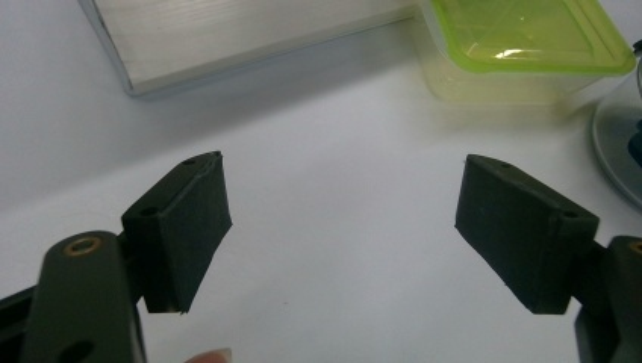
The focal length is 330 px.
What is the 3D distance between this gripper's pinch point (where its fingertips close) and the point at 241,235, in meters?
0.100

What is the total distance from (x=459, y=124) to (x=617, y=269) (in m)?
0.204

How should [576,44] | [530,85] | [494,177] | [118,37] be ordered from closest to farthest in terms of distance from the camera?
[494,177]
[118,37]
[576,44]
[530,85]

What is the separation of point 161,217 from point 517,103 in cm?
29.4

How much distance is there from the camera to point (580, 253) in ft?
0.243

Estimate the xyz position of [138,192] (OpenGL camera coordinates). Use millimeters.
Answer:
(-104, -6, -187)

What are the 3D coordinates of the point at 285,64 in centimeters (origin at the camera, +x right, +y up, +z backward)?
(-2.7, 8.8, -24.7)

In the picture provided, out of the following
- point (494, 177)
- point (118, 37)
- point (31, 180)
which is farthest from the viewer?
point (118, 37)

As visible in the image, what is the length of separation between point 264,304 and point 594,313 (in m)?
0.141

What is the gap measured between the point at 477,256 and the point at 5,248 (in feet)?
0.856

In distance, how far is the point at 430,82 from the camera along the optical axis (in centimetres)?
26.7

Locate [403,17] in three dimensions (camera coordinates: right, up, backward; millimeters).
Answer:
(72, 144, -286)

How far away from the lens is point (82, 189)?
7.15 inches

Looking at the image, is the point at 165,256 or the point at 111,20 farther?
the point at 111,20

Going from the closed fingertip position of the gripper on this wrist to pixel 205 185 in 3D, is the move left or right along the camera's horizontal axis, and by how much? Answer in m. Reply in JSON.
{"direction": "left", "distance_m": 0.037}

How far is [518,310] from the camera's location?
196mm

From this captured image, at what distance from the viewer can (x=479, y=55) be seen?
21.3 cm

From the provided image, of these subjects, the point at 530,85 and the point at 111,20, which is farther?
the point at 530,85

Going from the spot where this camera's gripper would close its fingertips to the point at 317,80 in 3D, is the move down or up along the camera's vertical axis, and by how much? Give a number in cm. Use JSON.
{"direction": "up", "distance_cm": 7.1}

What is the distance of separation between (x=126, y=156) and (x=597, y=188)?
0.333m

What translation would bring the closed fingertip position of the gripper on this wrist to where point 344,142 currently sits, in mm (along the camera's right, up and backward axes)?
(11, 22, -118)

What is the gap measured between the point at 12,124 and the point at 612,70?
392mm

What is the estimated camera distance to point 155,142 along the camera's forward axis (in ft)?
0.660

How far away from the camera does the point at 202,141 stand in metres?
0.207

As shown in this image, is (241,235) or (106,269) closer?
(106,269)

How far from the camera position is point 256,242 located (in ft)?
0.611

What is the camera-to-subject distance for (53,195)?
17.8 cm
